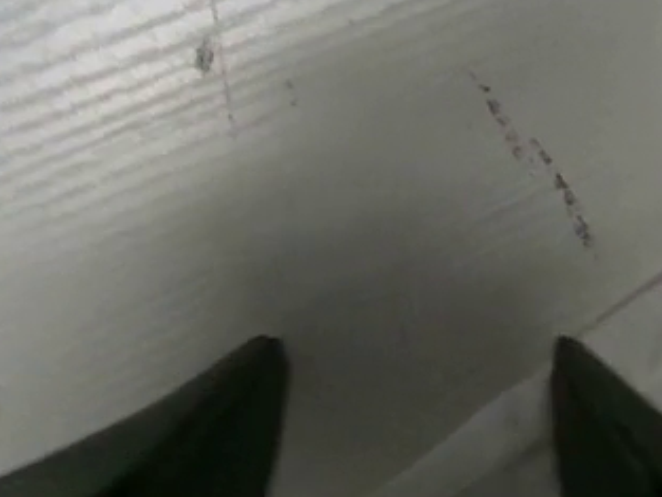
Measured point to point, the surface at <445, 30> and the hem at <472, 449> are 78mm apart.
Measured point to point, the surface at <85, 288> and the surface at <466, 221> are 67mm apart.
Measured point to point, the surface at <508, 430> and the surface at <654, 182> are 55mm apart.
Measured point to point, the surface at <127, 218> and the surface at <413, 470> are 70mm apart.
Looking through the camera, the surface at <654, 182> is about 148mm away.
The range from the camera to the surface at <445, 30> is 142mm.
The camera is separated from the hem at <472, 449> by 157mm.
Seen from the camera, the surface at <508, 430> lies at a depth of 156mm.
